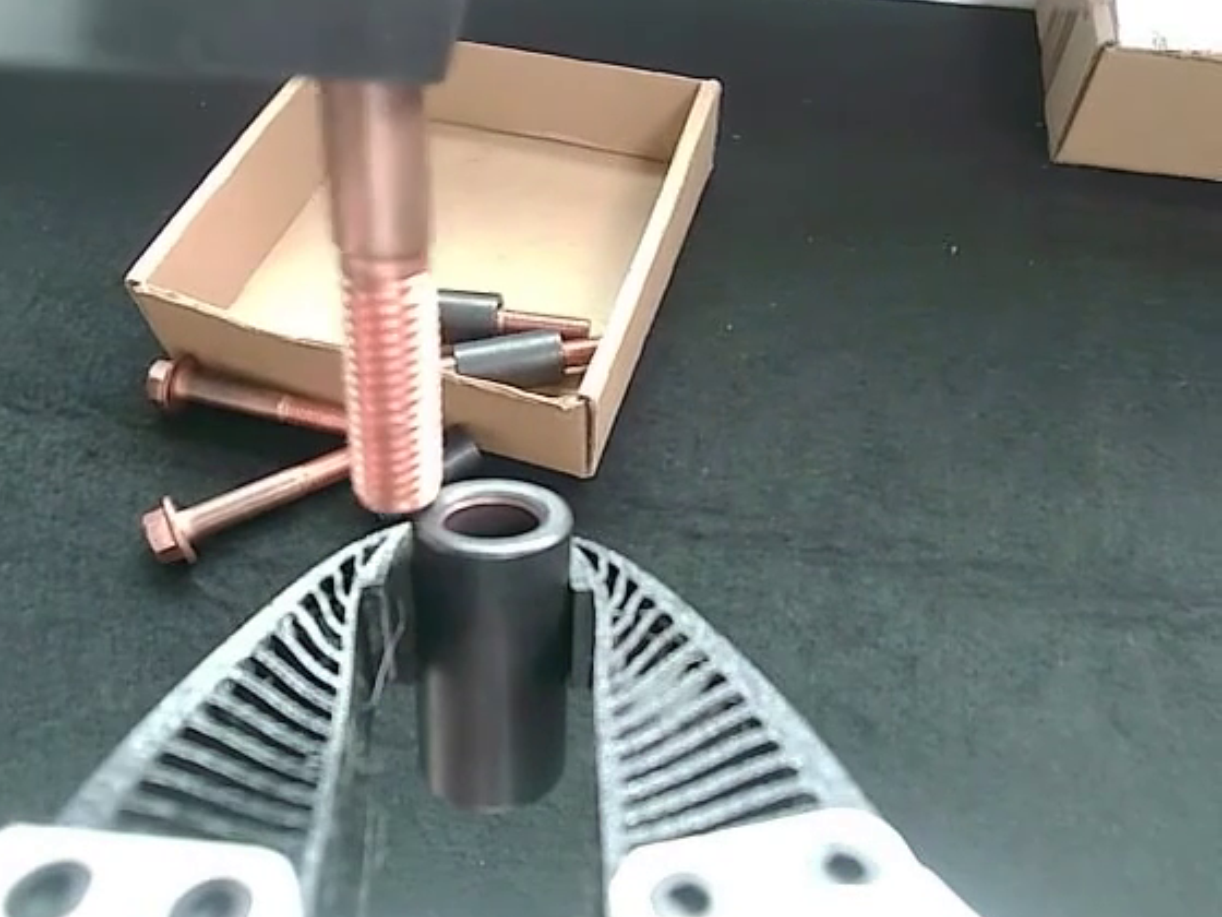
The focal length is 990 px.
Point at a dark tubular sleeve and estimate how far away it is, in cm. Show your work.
Location: (492, 673)
Endpoints: (492, 479), (492, 808)
Size in pixels = 808 - 479 = 329 px
Real size ≈ 4.2 cm
Distance from the camera = focal length × real size / size in pixels = 990 × 4.2 / 329 = 12.6 cm
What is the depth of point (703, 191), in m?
0.417
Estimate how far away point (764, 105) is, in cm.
45.2
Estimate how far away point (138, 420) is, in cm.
36.2
